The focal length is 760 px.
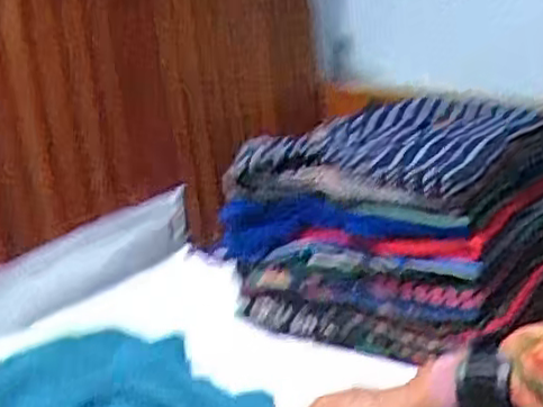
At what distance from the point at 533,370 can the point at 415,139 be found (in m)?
0.445

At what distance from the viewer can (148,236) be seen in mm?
965

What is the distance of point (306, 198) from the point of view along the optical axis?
0.820 metres

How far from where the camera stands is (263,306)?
0.859 metres

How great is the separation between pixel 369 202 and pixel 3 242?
433 millimetres

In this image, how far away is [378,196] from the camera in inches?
30.58

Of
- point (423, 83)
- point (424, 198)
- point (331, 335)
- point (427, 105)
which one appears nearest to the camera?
point (424, 198)

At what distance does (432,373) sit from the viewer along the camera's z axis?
0.524 meters

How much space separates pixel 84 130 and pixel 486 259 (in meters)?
0.483

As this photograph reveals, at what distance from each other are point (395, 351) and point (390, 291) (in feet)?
0.203

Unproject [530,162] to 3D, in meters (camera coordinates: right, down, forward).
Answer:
(0.302, -0.048, 0.895)

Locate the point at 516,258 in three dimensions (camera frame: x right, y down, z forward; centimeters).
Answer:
(26.2, 5.8, 81.8)

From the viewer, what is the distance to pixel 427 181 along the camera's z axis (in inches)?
29.73

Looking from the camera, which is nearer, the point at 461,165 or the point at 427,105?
the point at 461,165

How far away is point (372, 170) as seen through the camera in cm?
80.5

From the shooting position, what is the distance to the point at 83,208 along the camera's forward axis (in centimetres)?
116.5

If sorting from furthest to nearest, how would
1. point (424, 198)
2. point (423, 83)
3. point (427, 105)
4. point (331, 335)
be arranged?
point (423, 83) → point (427, 105) → point (331, 335) → point (424, 198)

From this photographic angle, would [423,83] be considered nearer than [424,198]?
No

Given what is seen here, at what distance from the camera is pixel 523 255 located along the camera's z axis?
830 mm

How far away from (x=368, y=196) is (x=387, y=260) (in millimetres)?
70

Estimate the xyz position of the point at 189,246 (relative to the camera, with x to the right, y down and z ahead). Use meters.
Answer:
(-0.111, 0.059, 1.026)

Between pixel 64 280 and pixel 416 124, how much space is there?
0.473 metres

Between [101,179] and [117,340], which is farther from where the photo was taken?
[101,179]
